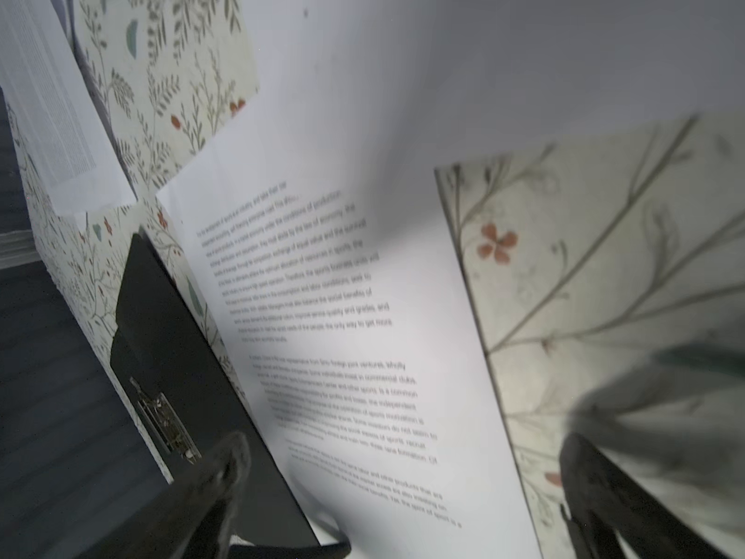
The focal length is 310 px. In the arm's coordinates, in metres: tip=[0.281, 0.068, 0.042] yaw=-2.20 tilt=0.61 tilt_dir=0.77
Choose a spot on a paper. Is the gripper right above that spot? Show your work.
Paper: at (37, 72)
Going straight down, the gripper lands at: (452, 385)
Gap right in the image ≈ -0.417 m
Gap up in the image ≈ 0.137 m
Image right, in the arm's axes = (cos(yaw), sin(yaw)) = (cos(-2.20), sin(-2.20)) = (-0.589, -0.808)
Image up, in the arm's axes = (-sin(yaw), cos(yaw)) = (0.808, -0.589)
Move = gap right · image right + gap up · image up = -0.417 · (-0.589, -0.808) + 0.137 · (0.808, -0.589) = (0.356, 0.256) m
Target = tip + move = (0.281, 0.068) + (0.356, 0.256) = (0.637, 0.324) m
Distance to move = √(0.356² + 0.256²) = 0.438 m
Lined up (within 0.02 m)? 0.438 ≥ 0.02, so no
